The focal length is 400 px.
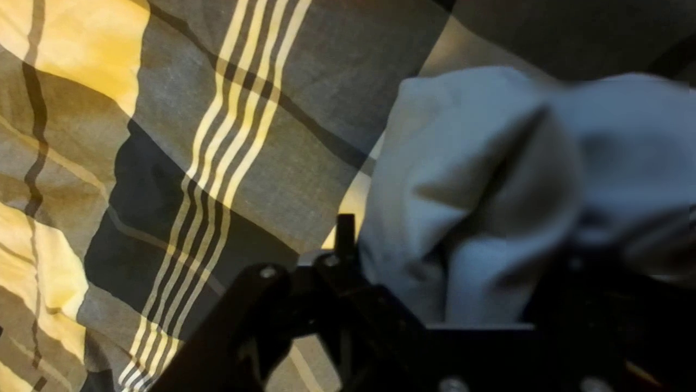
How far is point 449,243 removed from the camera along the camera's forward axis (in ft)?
0.420

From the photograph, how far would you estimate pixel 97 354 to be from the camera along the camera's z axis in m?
0.398

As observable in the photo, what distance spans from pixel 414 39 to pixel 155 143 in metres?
0.182

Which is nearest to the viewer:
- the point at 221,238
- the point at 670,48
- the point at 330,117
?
the point at 670,48

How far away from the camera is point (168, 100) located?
0.805 feet

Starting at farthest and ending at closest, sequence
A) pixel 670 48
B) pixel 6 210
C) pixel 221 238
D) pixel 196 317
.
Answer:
pixel 6 210, pixel 196 317, pixel 221 238, pixel 670 48

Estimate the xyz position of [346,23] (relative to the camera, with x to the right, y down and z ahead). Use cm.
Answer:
(-0.3, -8.1, 18.4)

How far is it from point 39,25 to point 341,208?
23.6 centimetres

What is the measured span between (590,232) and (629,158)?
0.023 m

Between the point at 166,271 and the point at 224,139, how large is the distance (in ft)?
0.434

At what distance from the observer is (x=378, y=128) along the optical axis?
0.636 ft

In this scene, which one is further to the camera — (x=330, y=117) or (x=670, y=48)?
(x=330, y=117)

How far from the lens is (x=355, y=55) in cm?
18.8

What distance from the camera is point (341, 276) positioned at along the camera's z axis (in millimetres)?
115

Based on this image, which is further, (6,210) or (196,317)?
(6,210)

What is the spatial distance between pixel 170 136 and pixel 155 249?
9.5 centimetres

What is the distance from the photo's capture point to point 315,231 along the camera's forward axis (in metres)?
0.231

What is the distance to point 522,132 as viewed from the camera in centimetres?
11.4

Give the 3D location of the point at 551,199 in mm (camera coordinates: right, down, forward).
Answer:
(57, 0, 114)

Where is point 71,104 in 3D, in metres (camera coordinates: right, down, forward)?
(-0.199, -0.067, 0.283)

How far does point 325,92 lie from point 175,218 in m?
0.151

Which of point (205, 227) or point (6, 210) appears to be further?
point (6, 210)

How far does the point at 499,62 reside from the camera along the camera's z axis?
0.165m
